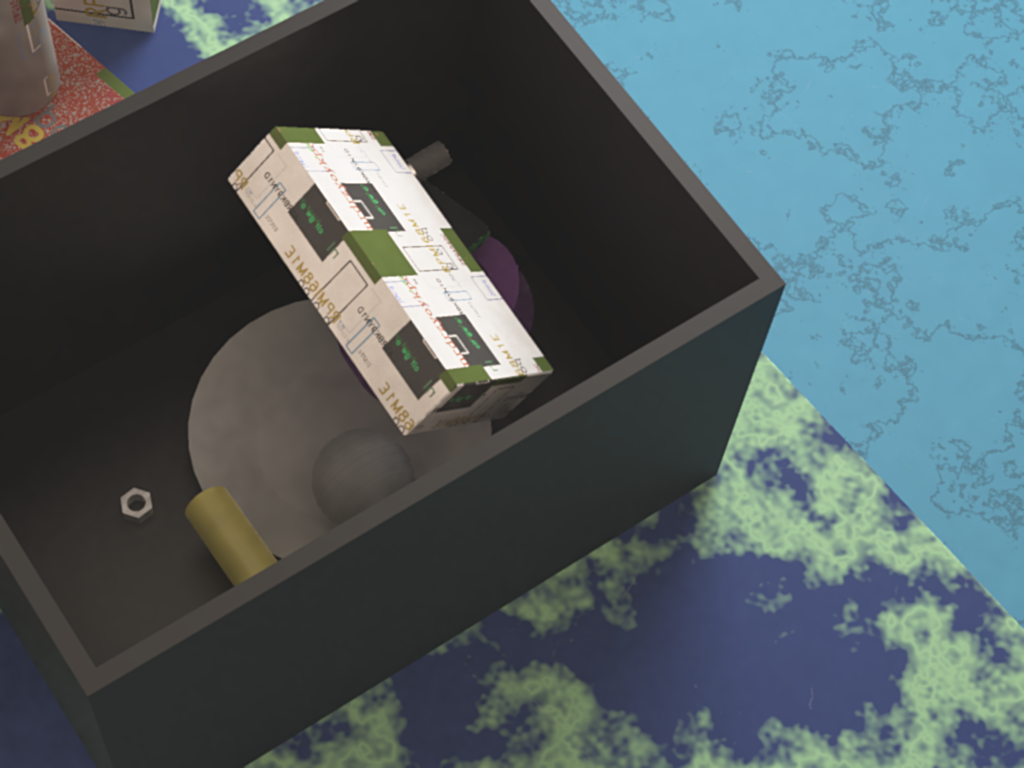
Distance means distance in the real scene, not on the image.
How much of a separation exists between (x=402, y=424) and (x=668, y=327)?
200mm

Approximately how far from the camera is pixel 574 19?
2195 mm

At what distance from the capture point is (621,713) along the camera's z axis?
112.5 centimetres

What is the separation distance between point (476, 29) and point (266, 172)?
0.619ft

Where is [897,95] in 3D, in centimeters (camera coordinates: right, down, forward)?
(40.5, -30.3, 217.7)

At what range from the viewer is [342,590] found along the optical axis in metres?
0.969

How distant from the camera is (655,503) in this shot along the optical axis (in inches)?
45.89

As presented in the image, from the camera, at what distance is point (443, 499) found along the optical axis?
95.2cm

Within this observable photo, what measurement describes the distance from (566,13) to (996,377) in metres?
0.593

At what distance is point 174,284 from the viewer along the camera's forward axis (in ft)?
3.866

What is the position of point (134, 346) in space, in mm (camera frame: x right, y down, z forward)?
(-219, -22, 1205)

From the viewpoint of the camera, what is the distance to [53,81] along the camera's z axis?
1265 mm

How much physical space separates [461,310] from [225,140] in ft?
0.558

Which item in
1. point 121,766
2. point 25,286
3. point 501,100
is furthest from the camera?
point 501,100

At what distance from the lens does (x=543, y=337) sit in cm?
122.5

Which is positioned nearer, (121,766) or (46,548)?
(121,766)

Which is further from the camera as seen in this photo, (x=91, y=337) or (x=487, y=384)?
(x=91, y=337)
